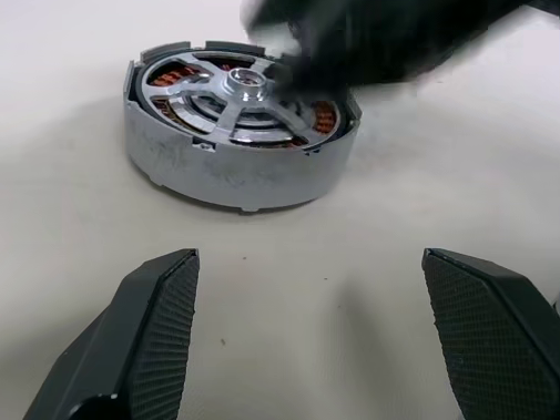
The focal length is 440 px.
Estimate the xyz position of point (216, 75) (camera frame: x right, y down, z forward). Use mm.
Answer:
(-25, -53, 173)

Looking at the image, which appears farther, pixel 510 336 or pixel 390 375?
pixel 390 375

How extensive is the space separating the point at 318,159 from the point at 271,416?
8.4 centimetres

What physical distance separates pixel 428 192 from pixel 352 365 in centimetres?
9.4

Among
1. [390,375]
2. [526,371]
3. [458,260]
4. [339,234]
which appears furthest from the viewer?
[339,234]

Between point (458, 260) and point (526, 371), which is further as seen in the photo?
point (458, 260)

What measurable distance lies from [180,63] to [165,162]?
0.05 m

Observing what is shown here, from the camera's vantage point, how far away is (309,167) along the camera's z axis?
15.1cm

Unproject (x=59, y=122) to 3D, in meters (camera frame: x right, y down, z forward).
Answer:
(-0.085, -0.034, 0.168)

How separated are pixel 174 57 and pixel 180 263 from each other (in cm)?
11.4

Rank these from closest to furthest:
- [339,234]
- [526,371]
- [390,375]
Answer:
[526,371]
[390,375]
[339,234]

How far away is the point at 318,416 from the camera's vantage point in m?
0.10

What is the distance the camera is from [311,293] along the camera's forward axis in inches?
5.19

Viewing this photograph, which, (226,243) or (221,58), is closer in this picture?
(226,243)

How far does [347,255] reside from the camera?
147 millimetres

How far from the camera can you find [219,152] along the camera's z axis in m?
0.14

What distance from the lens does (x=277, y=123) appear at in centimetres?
15.9

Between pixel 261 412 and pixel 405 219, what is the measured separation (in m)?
0.10

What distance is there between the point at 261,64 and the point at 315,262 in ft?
0.30

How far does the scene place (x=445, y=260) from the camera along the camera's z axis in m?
0.09

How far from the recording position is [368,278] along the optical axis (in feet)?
0.46

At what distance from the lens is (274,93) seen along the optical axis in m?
0.16

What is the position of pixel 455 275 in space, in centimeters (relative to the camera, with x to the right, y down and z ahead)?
(3.5, 1.3, 8.7)
